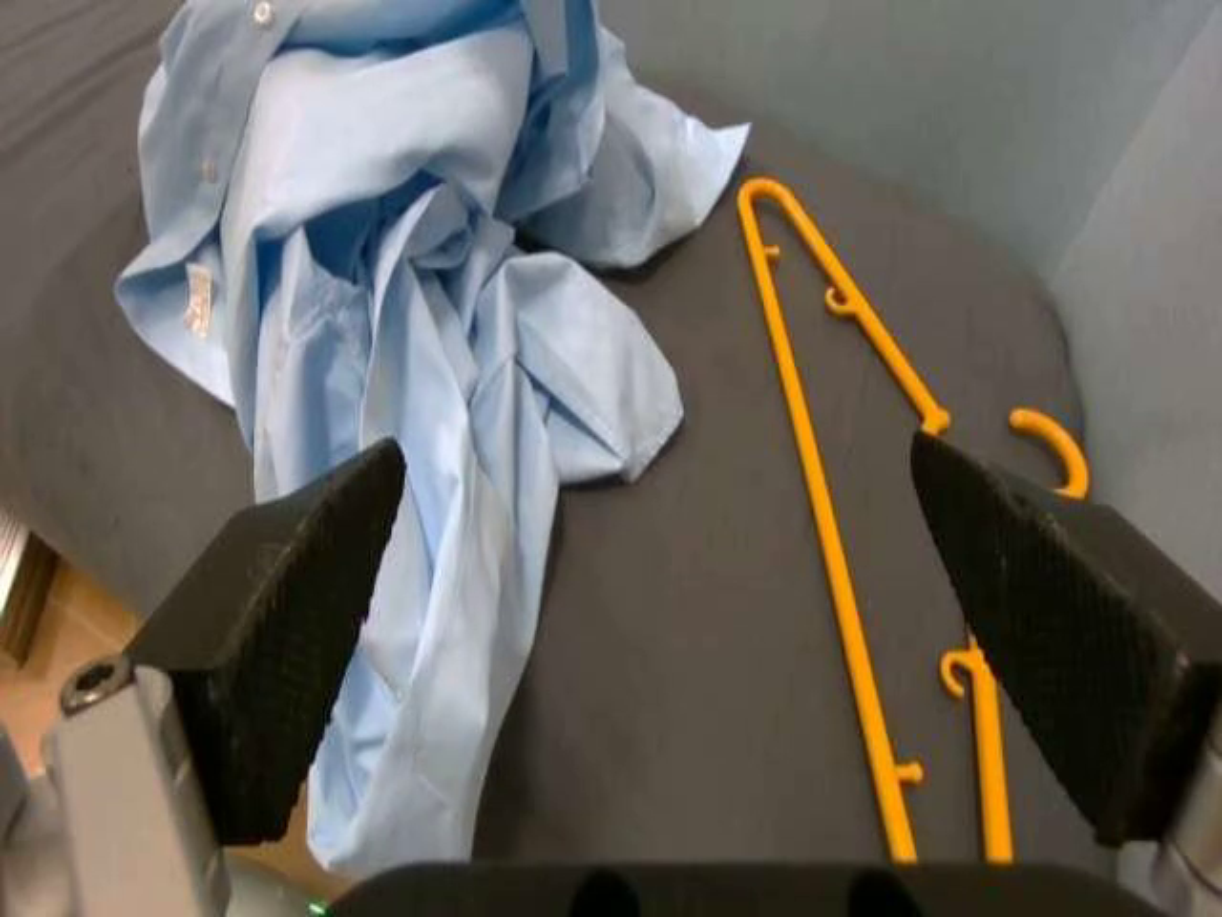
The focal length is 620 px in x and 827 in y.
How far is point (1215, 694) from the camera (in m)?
0.069
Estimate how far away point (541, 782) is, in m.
0.285
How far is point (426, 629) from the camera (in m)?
0.227
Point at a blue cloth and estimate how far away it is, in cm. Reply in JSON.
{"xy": [346, 153], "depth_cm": 29.5}
